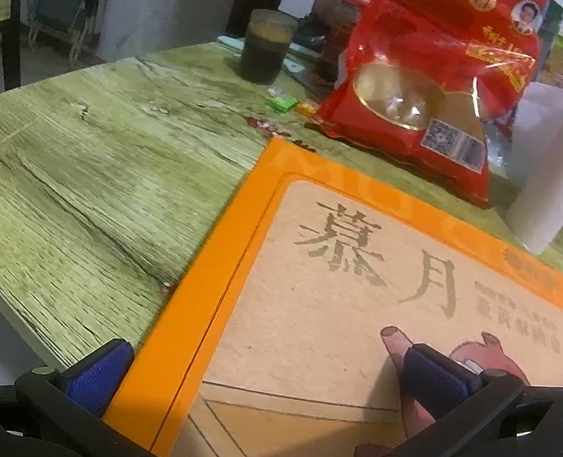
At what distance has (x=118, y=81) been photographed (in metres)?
0.34

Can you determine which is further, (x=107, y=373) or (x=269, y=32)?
(x=269, y=32)

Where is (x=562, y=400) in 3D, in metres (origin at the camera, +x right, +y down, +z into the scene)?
(0.064, 0.038, 0.073)

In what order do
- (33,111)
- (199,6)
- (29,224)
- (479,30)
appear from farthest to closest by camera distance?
(199,6) → (479,30) → (33,111) → (29,224)

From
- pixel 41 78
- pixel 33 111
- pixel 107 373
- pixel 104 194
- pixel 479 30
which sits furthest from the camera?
pixel 41 78

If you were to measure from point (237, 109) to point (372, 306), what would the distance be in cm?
24.1

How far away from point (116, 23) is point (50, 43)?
51.1cm

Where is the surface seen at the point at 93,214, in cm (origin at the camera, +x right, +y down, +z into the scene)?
(-10.2, -0.9, 21.2)

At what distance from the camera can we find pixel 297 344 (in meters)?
0.15

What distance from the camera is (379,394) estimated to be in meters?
0.14

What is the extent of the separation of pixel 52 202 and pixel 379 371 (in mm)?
188

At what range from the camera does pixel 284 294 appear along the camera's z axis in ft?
0.56

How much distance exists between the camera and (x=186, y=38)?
79.73 inches

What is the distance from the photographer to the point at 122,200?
22.8cm

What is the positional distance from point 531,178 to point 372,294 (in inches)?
10.56

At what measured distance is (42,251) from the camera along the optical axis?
18.3 centimetres

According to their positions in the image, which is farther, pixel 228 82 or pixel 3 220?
pixel 228 82

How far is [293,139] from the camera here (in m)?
0.34

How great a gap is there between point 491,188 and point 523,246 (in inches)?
3.50

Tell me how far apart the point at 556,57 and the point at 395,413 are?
0.55 metres

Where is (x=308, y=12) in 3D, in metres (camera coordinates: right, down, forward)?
(0.046, -0.348, 0.610)

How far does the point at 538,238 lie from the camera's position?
1.115ft

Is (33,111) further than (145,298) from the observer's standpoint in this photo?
Yes
